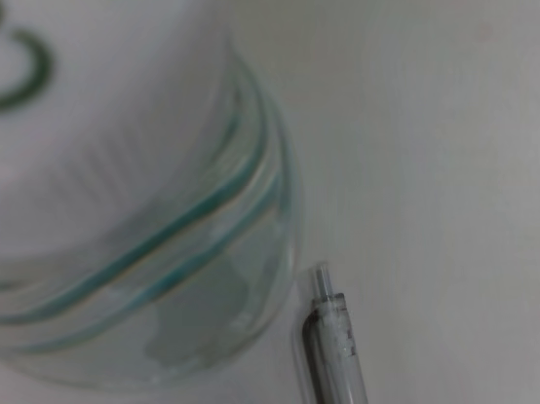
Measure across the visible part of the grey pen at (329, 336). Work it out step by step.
Actual size ≈ 1.6 cm
Edges: (304, 342), (352, 332)
Size in pixels = sqrt((352 - 304)^2 + (342 - 332)^2) = 49 px
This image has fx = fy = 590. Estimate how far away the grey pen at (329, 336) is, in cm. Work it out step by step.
Distance from the camera = focal length * actual size / size in pixels = 590 * 1.6 / 49 = 19.3 cm
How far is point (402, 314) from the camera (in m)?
0.200
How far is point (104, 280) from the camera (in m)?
0.201
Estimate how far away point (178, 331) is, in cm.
19.7
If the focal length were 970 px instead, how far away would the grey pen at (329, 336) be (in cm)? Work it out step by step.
Distance from the camera = focal length * actual size / size in pixels = 970 * 1.6 / 49 = 31.7 cm
